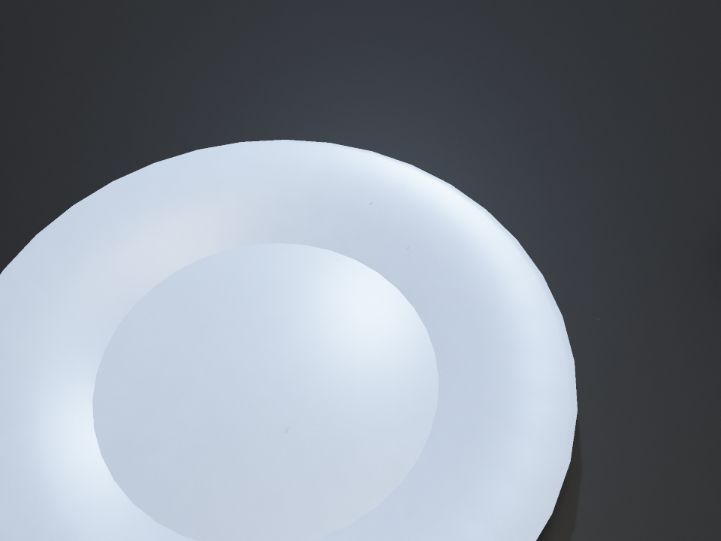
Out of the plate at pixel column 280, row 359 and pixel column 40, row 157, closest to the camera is the plate at pixel column 280, row 359.
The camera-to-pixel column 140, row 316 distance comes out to 33.3 cm.
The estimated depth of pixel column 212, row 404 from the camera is 30.8 cm.
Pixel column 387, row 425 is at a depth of 30.3 cm.
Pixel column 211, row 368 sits 31.8 cm from the camera.
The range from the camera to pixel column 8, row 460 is 28.5 cm.
